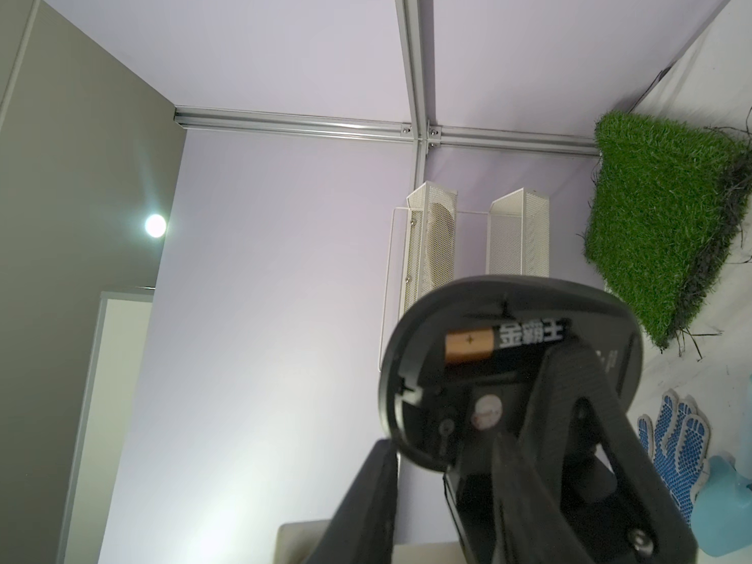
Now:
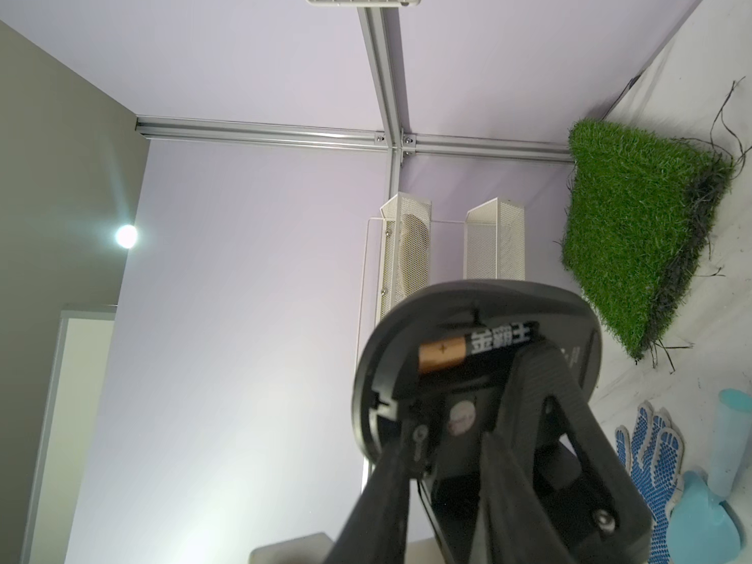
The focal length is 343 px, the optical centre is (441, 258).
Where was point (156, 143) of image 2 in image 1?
[193, 133]
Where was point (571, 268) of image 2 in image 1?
[594, 260]
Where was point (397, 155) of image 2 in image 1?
[423, 147]
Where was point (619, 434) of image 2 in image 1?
[642, 423]
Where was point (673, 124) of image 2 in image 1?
[706, 114]
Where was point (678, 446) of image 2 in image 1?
[705, 432]
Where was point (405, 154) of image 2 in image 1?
[431, 146]
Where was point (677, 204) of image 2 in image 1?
[710, 192]
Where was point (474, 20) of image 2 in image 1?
[507, 11]
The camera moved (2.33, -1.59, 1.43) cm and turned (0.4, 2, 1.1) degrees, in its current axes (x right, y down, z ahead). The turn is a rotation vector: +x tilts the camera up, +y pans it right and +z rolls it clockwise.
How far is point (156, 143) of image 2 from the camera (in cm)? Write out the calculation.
In image 1: (193, 133)
Lens distortion: small, but non-square pixels can throw off triangulation
Estimated depth ≈ 75.0 cm
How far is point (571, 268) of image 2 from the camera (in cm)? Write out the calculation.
In image 1: (594, 260)
Lens distortion: small
With the camera's turn undone = (594, 260) rotated by (-0.4, -2, -1.1) degrees = (580, 260)
Parallax in x = 580 - 571 = 9 px, too small to triangulate
Estimated depth ≈ 69.5 cm
